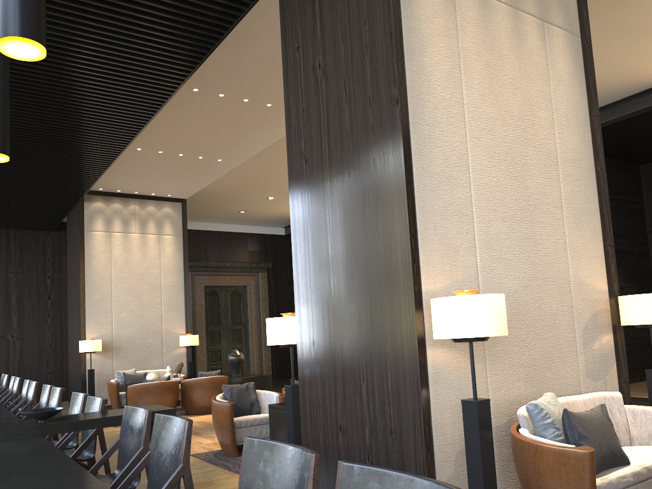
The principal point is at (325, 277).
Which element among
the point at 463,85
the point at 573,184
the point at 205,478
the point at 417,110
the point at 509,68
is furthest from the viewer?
the point at 205,478

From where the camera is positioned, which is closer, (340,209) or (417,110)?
(417,110)

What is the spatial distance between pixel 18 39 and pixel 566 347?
12.5ft

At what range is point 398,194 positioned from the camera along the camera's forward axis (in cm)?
319

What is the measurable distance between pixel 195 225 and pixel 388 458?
1274 cm

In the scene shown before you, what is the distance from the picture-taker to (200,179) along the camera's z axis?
34.4 feet

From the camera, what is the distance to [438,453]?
3.09 meters

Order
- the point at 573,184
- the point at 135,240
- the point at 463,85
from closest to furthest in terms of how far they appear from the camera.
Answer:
the point at 463,85
the point at 573,184
the point at 135,240

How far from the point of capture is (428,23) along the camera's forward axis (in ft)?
11.3

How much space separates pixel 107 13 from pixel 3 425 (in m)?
3.39

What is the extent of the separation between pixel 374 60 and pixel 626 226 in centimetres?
894

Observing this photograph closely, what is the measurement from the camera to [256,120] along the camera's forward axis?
25.6ft

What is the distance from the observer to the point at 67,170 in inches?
345

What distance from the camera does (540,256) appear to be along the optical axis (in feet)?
12.5

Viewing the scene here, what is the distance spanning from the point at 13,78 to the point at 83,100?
0.74 metres

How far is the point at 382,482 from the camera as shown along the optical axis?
1420 millimetres

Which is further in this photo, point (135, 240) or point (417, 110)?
point (135, 240)

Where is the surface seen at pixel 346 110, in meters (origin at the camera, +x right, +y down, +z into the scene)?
(0.13, -1.07, 3.61)

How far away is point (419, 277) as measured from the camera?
10.4 feet

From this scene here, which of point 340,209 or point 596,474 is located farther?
point 340,209

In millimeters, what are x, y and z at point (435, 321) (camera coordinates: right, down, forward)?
(557, 221, 2876)

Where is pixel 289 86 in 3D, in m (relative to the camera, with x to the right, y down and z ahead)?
(-0.27, -1.43, 4.22)

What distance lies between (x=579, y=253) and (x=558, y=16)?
1.82 metres
